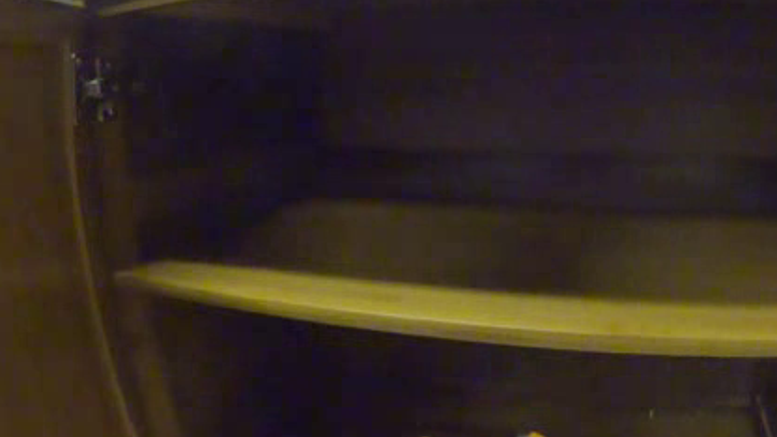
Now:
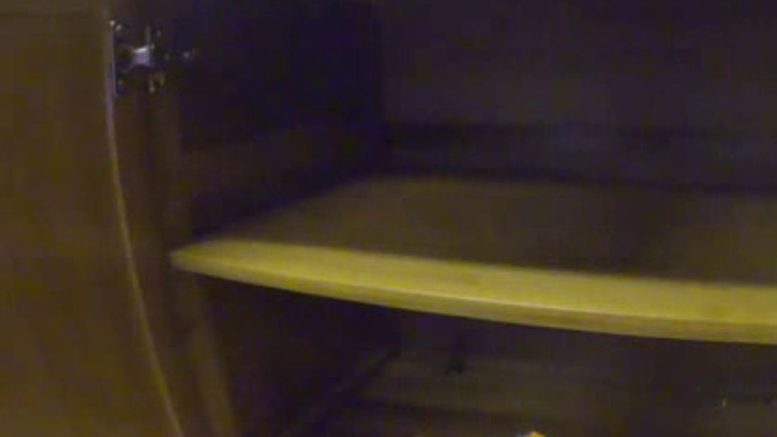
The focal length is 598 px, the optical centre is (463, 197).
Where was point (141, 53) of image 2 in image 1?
[92, 84]
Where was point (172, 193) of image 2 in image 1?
[120, 216]
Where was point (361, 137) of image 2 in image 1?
[297, 162]
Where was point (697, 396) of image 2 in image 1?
[625, 407]
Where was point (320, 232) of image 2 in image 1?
[258, 254]
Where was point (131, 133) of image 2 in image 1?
[84, 160]
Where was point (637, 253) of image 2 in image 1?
[552, 272]
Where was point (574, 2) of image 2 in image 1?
[501, 34]
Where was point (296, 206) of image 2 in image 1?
[235, 228]
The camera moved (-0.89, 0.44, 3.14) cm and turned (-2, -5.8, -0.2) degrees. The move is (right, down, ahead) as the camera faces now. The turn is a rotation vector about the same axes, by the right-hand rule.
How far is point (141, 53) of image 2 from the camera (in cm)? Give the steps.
In image 1: (92, 84)
Lens distortion: too large to triangulate
Depth ≈ 33.8 cm
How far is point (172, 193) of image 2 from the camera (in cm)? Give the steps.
In image 1: (120, 216)
Lens distortion: too large to triangulate
Depth ≈ 37.3 cm
